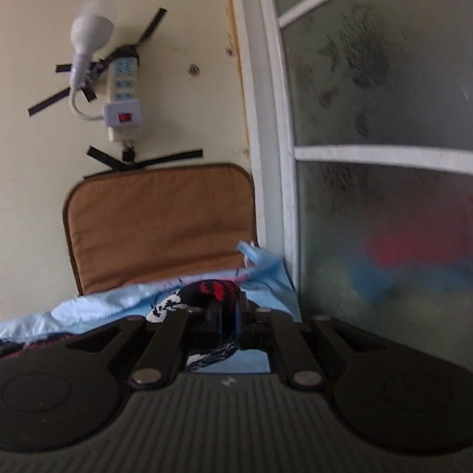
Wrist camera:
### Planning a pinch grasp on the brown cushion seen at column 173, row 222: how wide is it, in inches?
8.0 in

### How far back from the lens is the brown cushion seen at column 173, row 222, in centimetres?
48.2 cm

